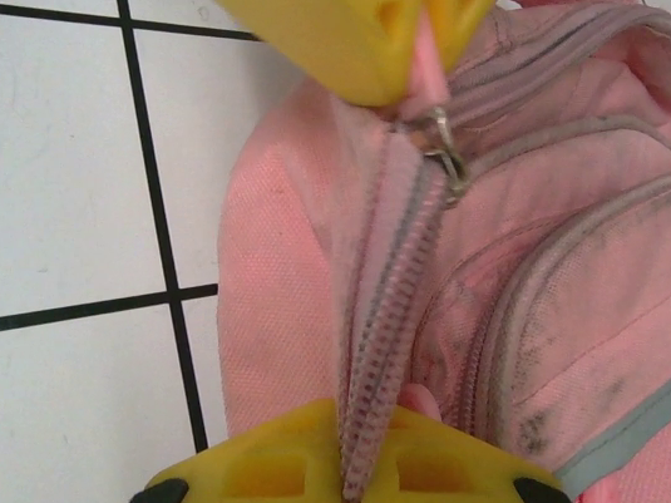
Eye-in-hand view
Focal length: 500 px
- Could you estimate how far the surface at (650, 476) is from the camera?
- It's roughly 13.0 centimetres from the lens.
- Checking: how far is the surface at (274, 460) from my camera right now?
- It's about 7.1 centimetres away.
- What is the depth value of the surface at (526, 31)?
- Roughly 13.0 centimetres.
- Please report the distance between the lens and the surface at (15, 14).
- Around 15.6 centimetres.
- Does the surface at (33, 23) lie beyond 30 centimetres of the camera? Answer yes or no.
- no
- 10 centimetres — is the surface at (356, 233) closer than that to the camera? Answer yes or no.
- yes
